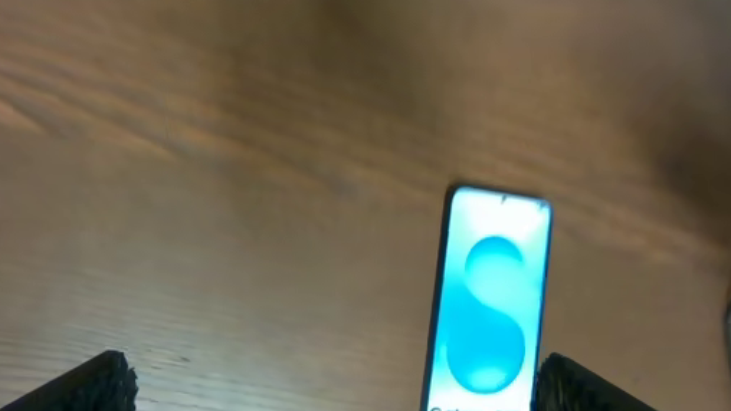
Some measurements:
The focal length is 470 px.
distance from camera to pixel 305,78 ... 289 mm
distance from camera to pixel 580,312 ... 333 mm
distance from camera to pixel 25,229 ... 239 mm
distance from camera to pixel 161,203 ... 260 mm
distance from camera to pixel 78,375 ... 76 mm
